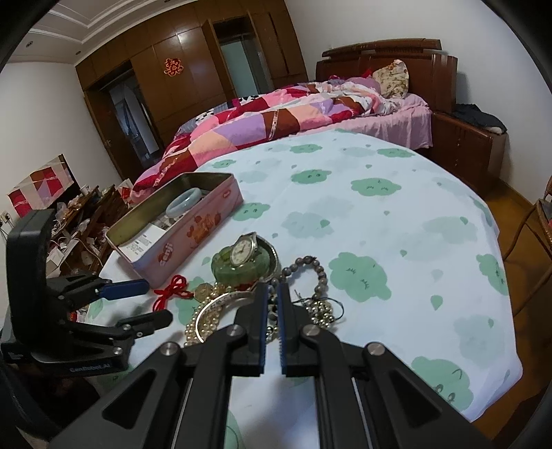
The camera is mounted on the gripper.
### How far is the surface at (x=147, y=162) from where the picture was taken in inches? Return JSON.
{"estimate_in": 144.2}

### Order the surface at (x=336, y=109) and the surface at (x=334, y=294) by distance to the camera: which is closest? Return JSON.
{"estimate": "surface at (x=334, y=294)"}

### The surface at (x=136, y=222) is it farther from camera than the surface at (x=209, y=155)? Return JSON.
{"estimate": false}

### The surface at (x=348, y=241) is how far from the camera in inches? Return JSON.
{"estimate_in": 8.1}

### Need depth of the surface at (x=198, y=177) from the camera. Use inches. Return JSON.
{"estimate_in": 14.3}

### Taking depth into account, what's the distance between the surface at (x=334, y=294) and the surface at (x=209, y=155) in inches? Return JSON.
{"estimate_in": 36.5}

